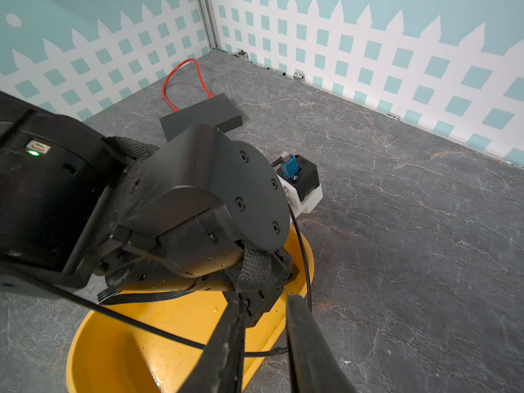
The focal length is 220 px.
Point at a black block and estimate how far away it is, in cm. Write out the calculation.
Pixel: (215, 112)
Edge pixels: (165, 135), (236, 108)
Size in the image = sqrt((236 - 165)^2 + (135 - 108)^2) = 76 px
Physical size ≈ 15.9 cm
Distance from the camera = focal length * physical size / size in the image = 220 * 15.9 / 76 = 46.0 cm
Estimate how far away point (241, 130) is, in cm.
48.5
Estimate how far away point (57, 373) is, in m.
0.257
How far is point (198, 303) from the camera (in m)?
0.285
